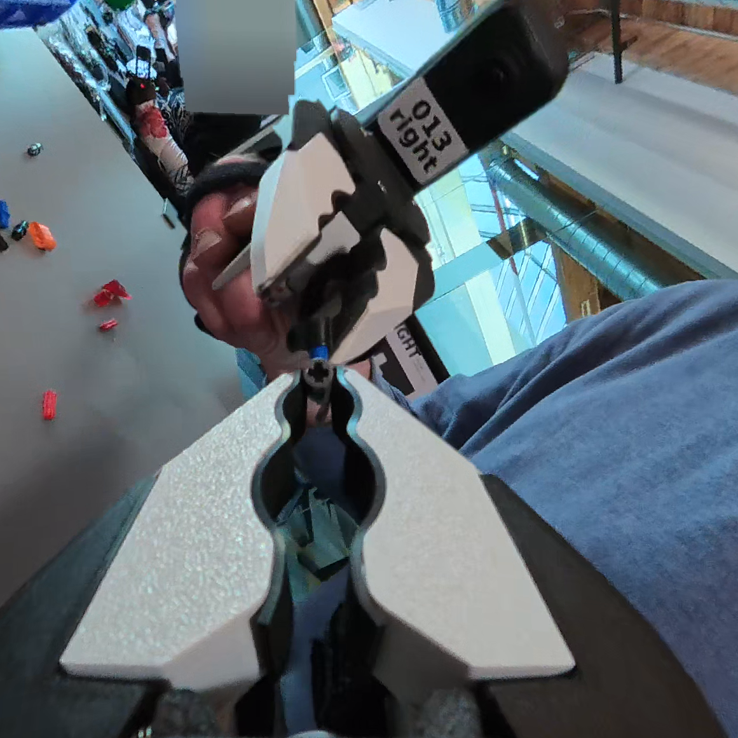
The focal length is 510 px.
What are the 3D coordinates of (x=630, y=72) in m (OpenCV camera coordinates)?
(1.547, -1.757, 3.508)

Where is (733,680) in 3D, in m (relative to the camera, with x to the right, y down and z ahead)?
(0.133, 0.116, 0.190)

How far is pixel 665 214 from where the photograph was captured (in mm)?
2571

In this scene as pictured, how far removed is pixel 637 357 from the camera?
0.347 m

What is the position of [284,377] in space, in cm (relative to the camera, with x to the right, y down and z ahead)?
(-2.1, 0.3, 12.3)

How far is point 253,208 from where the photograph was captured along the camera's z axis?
0.225 meters

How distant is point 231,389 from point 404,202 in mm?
268

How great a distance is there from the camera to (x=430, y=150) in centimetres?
26.6

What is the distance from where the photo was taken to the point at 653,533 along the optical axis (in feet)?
0.783

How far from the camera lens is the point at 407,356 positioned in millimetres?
976

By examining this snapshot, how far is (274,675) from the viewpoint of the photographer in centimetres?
25.5

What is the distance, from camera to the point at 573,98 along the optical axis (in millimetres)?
3607

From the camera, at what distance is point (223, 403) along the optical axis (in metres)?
0.424

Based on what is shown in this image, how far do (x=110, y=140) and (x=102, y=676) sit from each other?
0.555 metres

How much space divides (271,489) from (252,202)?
0.165 metres

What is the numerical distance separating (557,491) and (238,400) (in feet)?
0.949
